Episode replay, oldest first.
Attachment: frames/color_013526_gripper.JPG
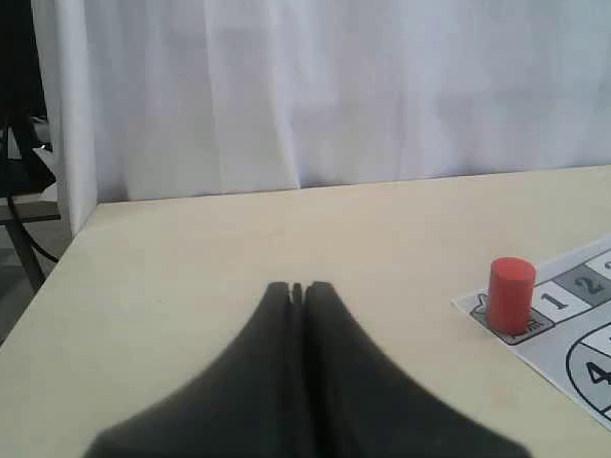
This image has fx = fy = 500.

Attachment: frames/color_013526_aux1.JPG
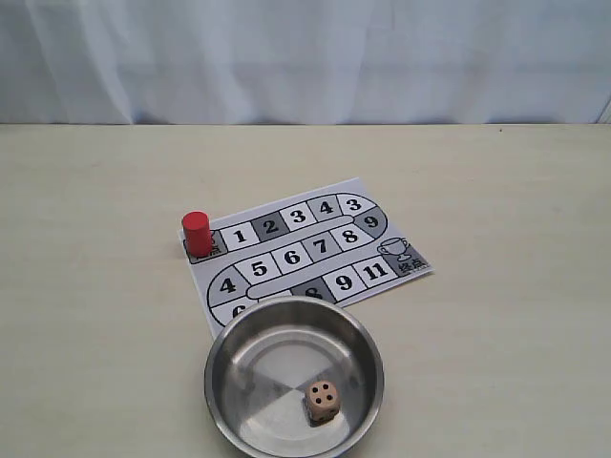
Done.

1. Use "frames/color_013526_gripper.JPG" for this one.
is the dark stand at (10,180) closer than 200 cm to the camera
yes
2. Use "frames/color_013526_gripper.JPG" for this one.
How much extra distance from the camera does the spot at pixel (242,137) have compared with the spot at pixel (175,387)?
25.1 cm behind.
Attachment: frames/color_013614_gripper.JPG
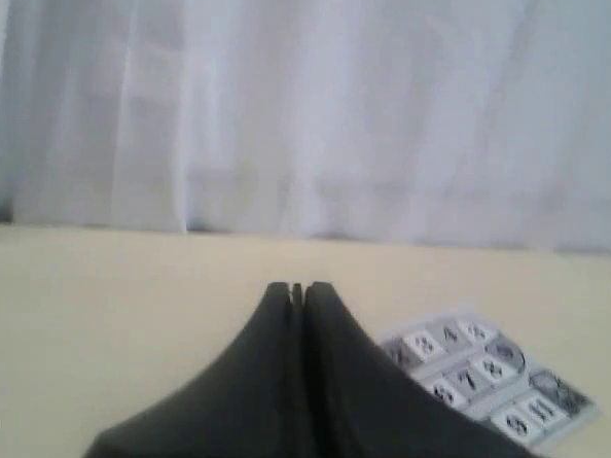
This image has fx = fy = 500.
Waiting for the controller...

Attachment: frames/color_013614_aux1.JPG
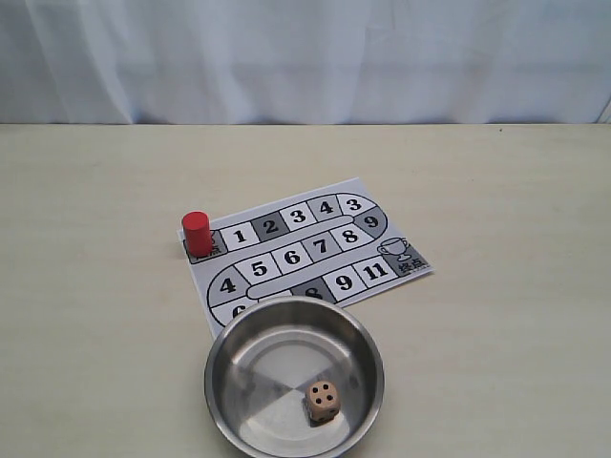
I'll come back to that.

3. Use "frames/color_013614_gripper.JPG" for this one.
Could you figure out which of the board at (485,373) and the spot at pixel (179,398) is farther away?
The board at (485,373) is further.
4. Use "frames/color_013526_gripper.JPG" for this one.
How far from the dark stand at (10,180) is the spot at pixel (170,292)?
Looks like 44.9 cm.
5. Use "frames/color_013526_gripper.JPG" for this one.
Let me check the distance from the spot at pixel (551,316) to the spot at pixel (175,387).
Roughly 31.6 cm.
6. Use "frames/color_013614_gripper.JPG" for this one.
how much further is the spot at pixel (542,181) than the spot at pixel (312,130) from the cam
Close to 12.8 cm.
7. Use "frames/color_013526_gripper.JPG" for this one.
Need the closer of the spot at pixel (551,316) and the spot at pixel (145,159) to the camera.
The nearer one is the spot at pixel (551,316).
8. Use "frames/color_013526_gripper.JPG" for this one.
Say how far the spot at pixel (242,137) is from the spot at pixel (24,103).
About 36.5 cm, straight-line.
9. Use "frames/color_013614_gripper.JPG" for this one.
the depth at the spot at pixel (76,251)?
Maybe 68.1 cm.
